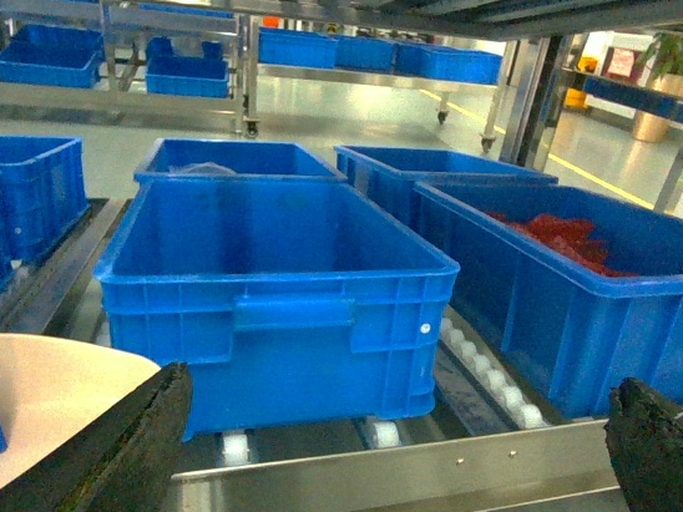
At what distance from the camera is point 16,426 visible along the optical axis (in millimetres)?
305

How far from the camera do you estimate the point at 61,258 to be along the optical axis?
895 mm

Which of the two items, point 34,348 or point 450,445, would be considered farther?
point 450,445

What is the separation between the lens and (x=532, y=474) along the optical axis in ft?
1.743

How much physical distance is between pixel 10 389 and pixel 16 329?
39.5 centimetres

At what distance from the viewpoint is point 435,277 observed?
1.534 feet

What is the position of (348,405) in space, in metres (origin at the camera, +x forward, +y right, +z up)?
(0.500, 0.007, -0.150)

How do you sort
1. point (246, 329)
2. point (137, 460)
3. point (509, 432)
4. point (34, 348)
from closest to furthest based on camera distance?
point (137, 460) < point (34, 348) < point (246, 329) < point (509, 432)

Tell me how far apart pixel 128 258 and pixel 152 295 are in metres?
0.127

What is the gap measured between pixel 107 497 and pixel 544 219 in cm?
92.4

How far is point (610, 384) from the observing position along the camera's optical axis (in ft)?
1.771

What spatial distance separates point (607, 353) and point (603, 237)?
1.520 feet

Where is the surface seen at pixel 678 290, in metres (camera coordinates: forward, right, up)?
(0.499, 0.338, -0.035)

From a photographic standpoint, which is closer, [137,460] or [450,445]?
[137,460]

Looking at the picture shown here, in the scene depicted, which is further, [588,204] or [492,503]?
[588,204]

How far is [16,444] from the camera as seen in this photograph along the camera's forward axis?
295mm

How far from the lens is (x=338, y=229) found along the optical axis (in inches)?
33.83

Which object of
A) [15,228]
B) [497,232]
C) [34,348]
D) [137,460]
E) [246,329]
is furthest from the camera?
[15,228]

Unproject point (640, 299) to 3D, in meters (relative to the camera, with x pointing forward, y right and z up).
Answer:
(0.506, 0.303, -0.044)

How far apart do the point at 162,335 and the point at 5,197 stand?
553 millimetres

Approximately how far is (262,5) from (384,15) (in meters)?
0.294

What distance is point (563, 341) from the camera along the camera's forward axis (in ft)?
1.774

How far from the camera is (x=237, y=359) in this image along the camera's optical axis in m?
0.446
